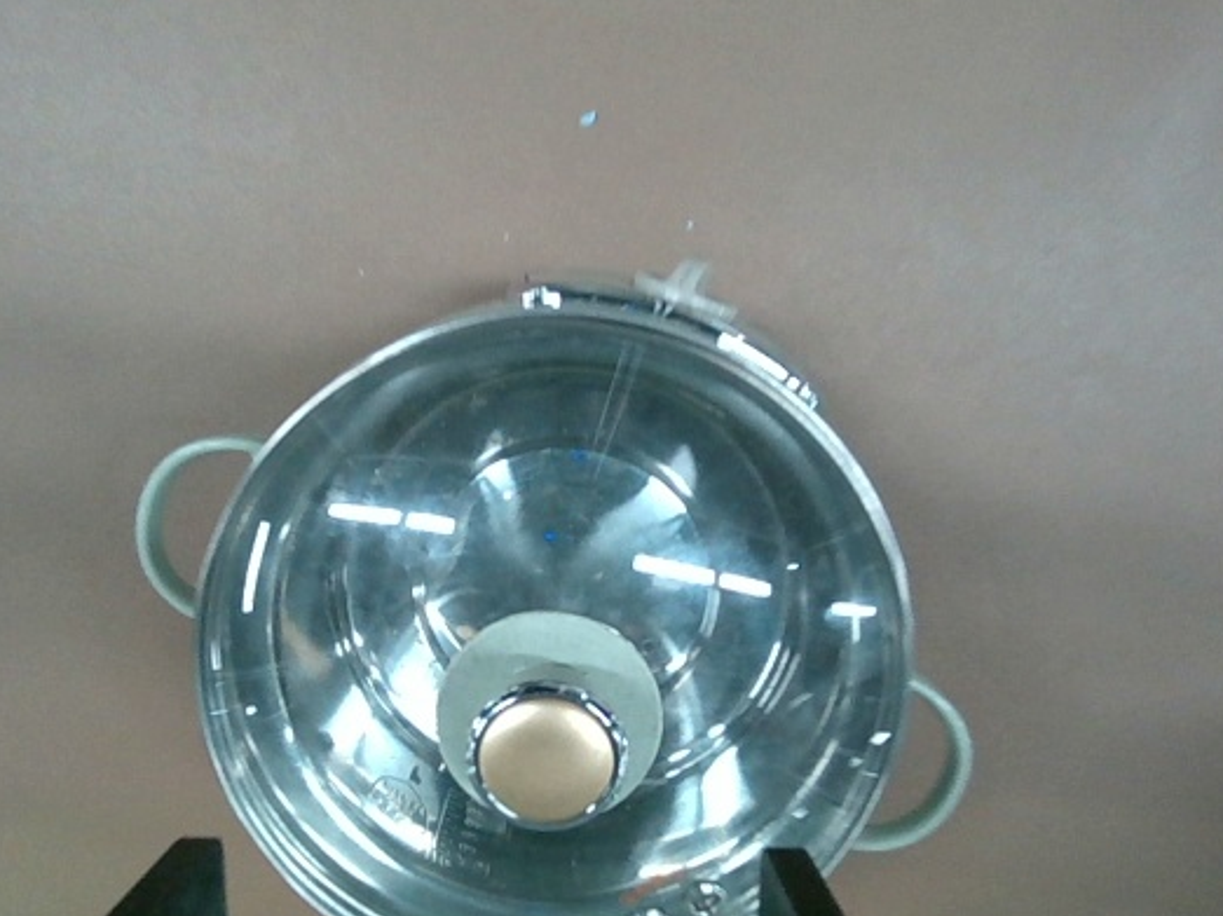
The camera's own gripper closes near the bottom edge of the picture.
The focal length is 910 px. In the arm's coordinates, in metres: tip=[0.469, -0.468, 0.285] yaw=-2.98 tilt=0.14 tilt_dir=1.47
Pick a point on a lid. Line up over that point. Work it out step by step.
Lid: pixel (556, 624)
Going straight down, the gripper lands at: (523, 711)
Offset right in the image ≈ 0.008 m
Offset up in the image ≈ 0.017 m
Image right, in the arm's axes = (cos(yaw), sin(yaw)) = (cos(-2.98), sin(-2.98)) = (-0.987, -0.161)
Image up, in the arm's axes = (-sin(yaw), cos(yaw)) = (0.161, -0.987)
Move = offset right × image right + offset up × image up = 0.008 × (-0.987, -0.161) + 0.017 × (0.161, -0.987) = (-0.005, -0.018) m
Goal = tip + move = (0.469, -0.468) + (-0.005, -0.018) = (0.464, -0.486) m
Distance to move = √((-0.005)² + (-0.018)²) = 0.019 m
Lined up already (within 0.02 m)? 0.019 < 0.02, so yes
